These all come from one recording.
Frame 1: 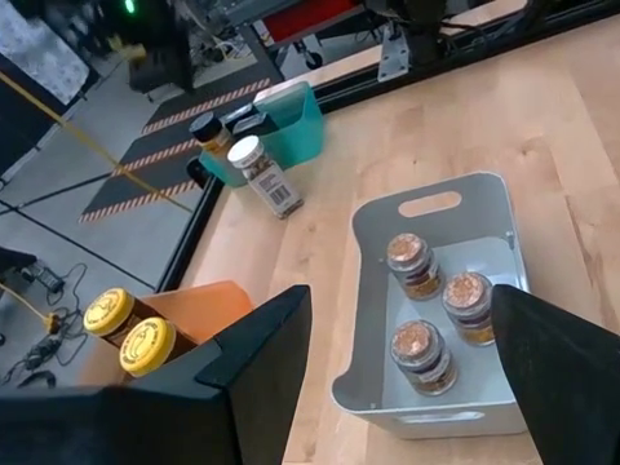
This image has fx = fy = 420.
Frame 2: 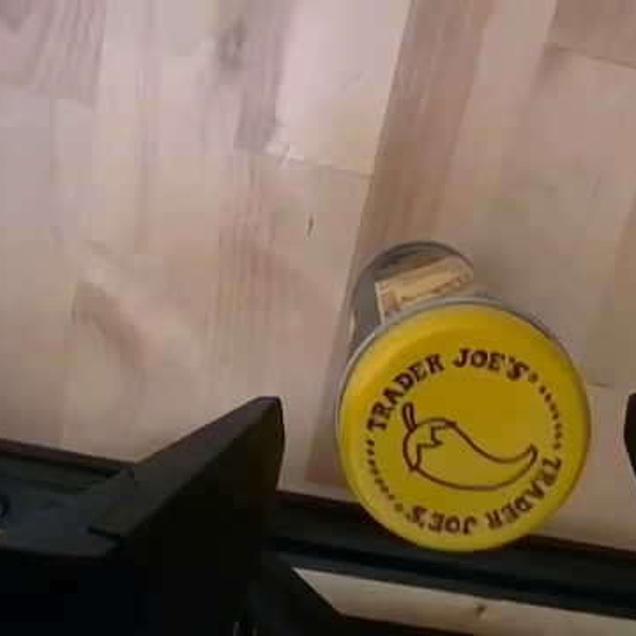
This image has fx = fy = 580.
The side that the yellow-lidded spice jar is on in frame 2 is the right.
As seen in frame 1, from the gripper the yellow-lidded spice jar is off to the left.
